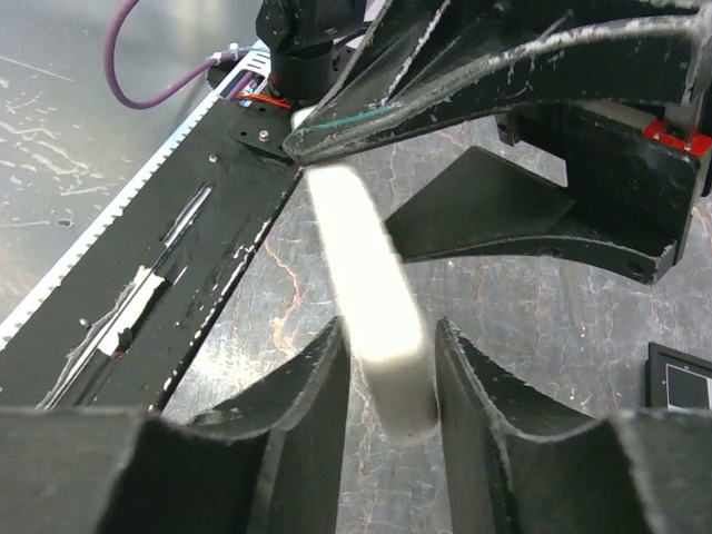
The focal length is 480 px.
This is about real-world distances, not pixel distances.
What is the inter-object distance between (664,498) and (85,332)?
40.0cm

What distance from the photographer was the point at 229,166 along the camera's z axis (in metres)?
0.462

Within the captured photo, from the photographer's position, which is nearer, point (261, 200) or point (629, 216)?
point (629, 216)

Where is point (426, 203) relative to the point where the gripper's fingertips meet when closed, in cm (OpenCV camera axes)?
(2.1, -4.6, 6.5)

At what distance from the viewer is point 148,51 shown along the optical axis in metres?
0.537

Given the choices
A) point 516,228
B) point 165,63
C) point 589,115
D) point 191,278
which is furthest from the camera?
point 165,63

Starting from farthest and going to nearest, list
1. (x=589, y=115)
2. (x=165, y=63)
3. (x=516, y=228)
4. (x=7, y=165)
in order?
(x=165, y=63) → (x=7, y=165) → (x=516, y=228) → (x=589, y=115)

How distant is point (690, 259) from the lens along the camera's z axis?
0.467m

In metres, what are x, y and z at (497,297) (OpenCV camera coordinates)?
(0.127, 0.027, 0.420)

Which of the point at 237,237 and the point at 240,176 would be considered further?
the point at 240,176

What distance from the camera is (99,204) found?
425 mm

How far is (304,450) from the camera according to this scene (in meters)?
0.069

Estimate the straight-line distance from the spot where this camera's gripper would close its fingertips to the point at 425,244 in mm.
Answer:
62

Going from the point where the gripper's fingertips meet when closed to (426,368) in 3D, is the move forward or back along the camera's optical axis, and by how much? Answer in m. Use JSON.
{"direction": "back", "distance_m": 0.026}

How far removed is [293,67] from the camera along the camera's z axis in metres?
0.470

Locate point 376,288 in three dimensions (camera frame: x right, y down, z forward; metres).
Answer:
(0.006, 0.006, 0.130)

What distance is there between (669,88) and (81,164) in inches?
18.27

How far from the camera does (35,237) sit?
0.401 metres

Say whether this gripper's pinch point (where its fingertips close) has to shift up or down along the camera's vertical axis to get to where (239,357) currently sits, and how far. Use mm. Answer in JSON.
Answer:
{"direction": "down", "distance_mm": 51}

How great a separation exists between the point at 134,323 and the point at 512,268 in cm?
32.0

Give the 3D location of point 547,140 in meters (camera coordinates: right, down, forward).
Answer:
(0.081, -0.053, 0.196)

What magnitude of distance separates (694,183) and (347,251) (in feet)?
0.357

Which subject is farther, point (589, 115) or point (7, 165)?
point (7, 165)

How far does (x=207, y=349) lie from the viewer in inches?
14.54

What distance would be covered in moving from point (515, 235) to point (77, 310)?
12.93 inches

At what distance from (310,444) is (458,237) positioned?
13.8cm

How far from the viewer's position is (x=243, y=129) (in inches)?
18.95
